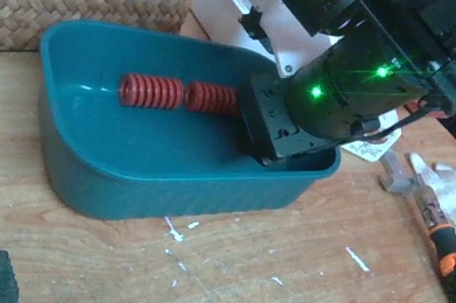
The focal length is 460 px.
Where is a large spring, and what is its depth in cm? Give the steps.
Location: (141, 90)
Edges: (119, 89), (182, 93)
Size in pixels = √((182 - 119)² + (93 - 89)²) = 63 px
True size ≈ 5.7 cm
Depth = focal length × true size / size in pixels = 460 × 5.7 / 63 = 41.6 cm
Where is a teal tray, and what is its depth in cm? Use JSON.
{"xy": [156, 177], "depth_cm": 28.1}
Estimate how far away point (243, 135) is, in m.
0.428
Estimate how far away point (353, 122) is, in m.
0.305
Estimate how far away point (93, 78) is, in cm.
40.1
